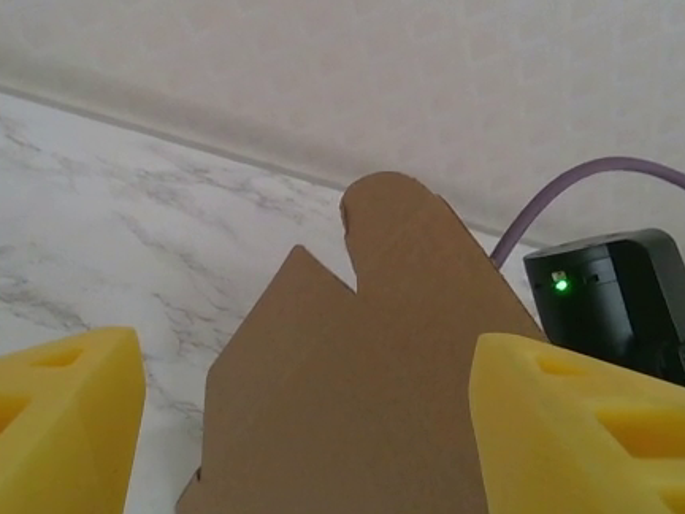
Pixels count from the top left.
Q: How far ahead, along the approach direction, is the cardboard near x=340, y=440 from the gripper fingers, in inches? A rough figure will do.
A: 3
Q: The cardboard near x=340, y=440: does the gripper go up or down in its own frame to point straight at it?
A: down
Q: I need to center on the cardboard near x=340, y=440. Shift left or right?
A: right
